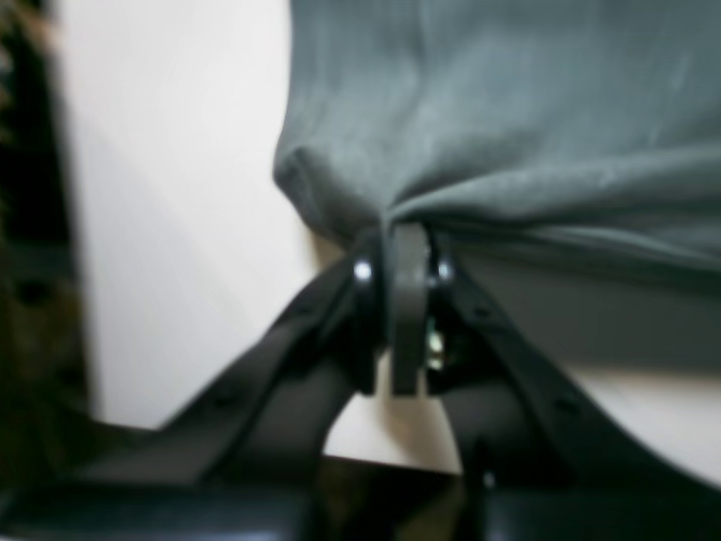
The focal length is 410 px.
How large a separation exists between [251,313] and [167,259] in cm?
6.6

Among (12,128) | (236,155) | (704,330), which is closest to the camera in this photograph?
(704,330)

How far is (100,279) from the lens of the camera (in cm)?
27.4

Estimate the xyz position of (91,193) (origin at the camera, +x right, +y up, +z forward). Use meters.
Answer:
(-0.169, 0.048, 0.272)

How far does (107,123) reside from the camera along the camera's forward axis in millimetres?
262

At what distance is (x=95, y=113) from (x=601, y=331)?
1.005 ft

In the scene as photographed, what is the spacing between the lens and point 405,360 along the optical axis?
0.10 m

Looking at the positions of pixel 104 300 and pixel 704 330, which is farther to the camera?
pixel 104 300

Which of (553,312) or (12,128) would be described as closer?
(553,312)

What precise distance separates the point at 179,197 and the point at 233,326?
0.265 ft

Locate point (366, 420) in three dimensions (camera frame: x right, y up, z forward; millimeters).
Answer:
(4, -75, 203)

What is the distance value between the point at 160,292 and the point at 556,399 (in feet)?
0.81

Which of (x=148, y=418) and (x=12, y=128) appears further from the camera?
(x=12, y=128)

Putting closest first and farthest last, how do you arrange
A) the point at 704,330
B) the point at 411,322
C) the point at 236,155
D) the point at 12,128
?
the point at 411,322 < the point at 704,330 < the point at 236,155 < the point at 12,128

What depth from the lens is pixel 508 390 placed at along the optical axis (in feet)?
0.21

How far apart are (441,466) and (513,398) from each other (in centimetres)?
14.2

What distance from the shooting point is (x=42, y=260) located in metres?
0.88

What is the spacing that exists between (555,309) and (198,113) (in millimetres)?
210

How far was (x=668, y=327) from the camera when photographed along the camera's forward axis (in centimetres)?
14.8

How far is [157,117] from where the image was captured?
0.808 ft

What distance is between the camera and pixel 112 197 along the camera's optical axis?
0.27 metres

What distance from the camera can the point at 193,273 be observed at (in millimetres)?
243

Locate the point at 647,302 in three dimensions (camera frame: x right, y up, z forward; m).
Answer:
(0.112, -0.012, 0.149)
